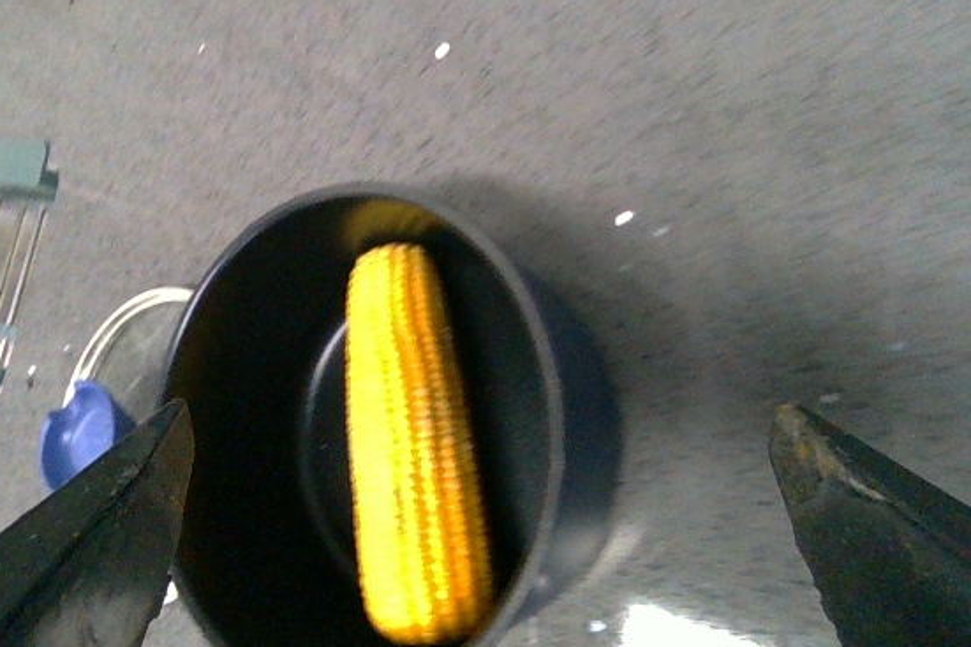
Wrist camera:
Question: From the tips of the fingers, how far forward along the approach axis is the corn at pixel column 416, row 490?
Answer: Around 103 millimetres

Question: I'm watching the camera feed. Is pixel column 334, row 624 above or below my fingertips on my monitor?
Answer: Below

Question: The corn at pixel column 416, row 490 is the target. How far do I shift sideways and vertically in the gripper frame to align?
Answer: Left 5 millimetres, down 130 millimetres

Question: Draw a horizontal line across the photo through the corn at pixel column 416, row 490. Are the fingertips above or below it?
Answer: Above

